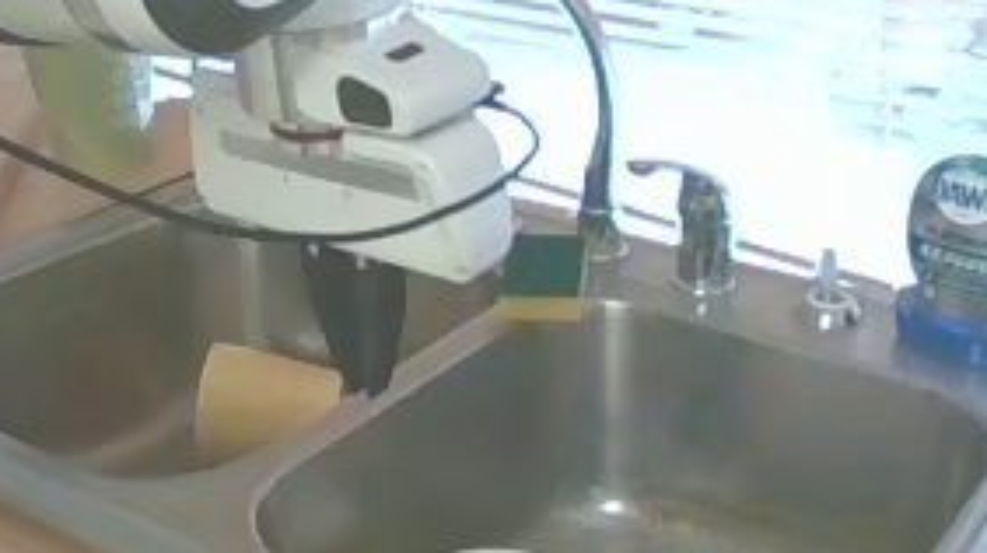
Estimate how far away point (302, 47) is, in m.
0.648
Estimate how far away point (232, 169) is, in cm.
75.1
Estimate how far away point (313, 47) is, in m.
0.648
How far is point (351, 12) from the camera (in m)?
0.649
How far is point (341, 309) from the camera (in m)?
0.761
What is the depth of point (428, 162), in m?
0.644
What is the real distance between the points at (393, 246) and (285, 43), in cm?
11.4
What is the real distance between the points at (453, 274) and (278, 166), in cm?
12.2
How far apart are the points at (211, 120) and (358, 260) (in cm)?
11.3
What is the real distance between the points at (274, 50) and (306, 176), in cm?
8.4
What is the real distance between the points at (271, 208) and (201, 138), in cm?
5.8
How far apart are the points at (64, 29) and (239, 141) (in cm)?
16.1
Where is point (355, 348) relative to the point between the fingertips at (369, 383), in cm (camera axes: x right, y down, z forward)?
-0.7, -2.0, -0.5
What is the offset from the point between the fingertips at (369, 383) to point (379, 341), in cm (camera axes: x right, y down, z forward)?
1.0, -2.5, -3.6
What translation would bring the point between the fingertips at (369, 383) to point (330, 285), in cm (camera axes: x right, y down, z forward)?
-1.7, -5.6, -3.3
